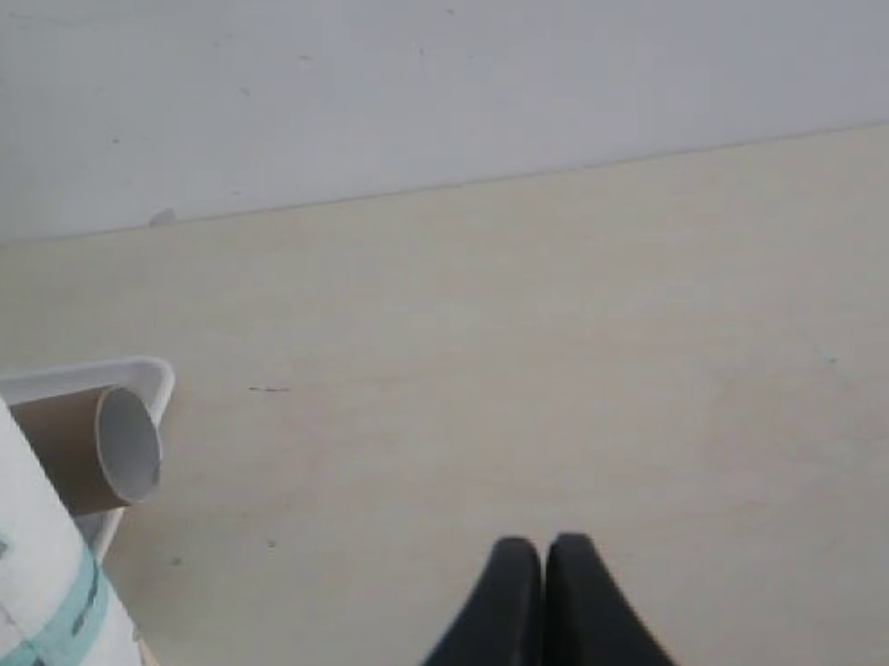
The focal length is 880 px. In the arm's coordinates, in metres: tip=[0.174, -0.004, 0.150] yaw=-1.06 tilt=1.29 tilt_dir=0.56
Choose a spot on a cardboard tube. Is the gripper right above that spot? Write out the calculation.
Cardboard tube: pixel (94, 437)
Spot straight below the gripper: below the image
Error right in the image: about -0.200 m
Error up in the image: about 0.197 m
Image right, in the arm's axes = (cos(yaw), sin(yaw)) = (cos(-1.06), sin(-1.06)) = (0.489, -0.872)
Image up, in the arm's axes = (-sin(yaw), cos(yaw)) = (0.872, 0.489)
Move = error right * image right + error up * image up = -0.200 * (0.489, -0.872) + 0.197 * (0.872, 0.489) = (0.074, 0.271) m
Target = tip + move = (0.174, -0.004) + (0.074, 0.271) = (0.248, 0.267) m
Length of the move = sqrt(0.074^2 + 0.271^2) = 0.281 m
Lined up (within 0.02 m)? 0.281 >= 0.02, so no
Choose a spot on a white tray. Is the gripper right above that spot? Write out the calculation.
White tray: pixel (149, 377)
Spot straight below the gripper: below the image
Error right in the image: about -0.239 m
Error up in the image: about 0.309 m
Image right, in the arm's axes = (cos(yaw), sin(yaw)) = (cos(-1.06), sin(-1.06)) = (0.489, -0.872)
Image up, in the arm's axes = (-sin(yaw), cos(yaw)) = (0.872, 0.489)
Move = error right * image right + error up * image up = -0.239 * (0.489, -0.872) + 0.309 * (0.872, 0.489) = (0.153, 0.360) m
Target = tip + move = (0.174, -0.004) + (0.153, 0.360) = (0.327, 0.356) m
Length of the move = sqrt(0.153^2 + 0.360^2) = 0.391 m
Lined up (within 0.02 m)? 0.391 >= 0.02, so no
